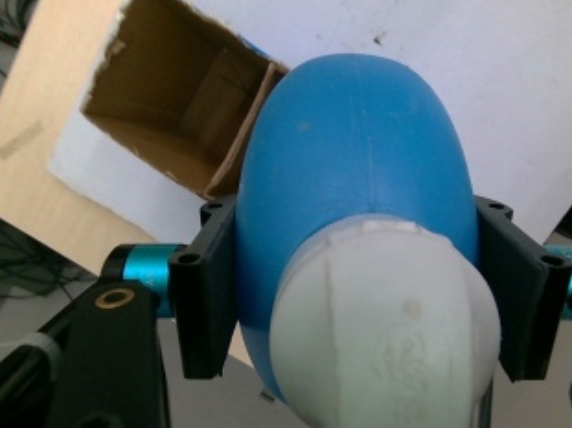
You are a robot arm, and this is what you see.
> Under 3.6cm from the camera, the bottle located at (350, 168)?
Nope
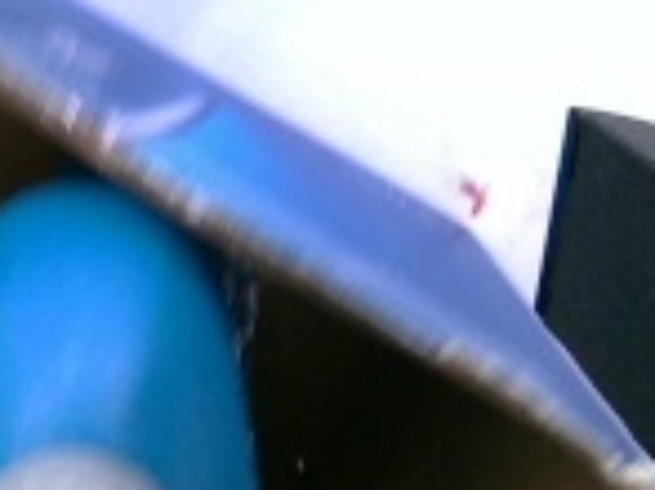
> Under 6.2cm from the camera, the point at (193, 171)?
Nope
